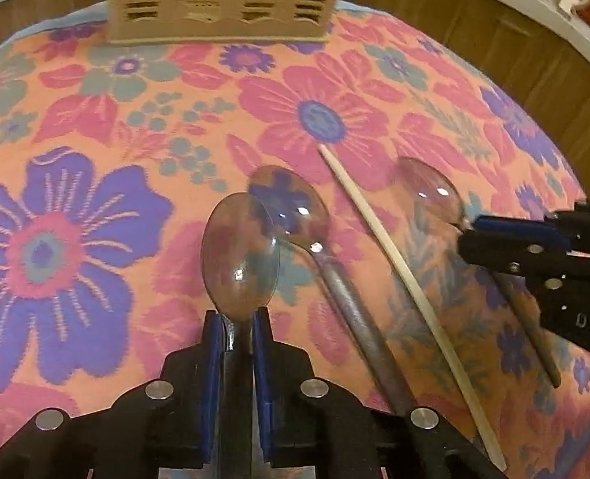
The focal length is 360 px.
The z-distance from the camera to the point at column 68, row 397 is 10.2 cm.
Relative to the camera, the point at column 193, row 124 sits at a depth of 18.4 cm.
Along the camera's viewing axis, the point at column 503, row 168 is 24.8 cm out.
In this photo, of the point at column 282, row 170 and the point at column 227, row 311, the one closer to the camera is the point at column 227, row 311.
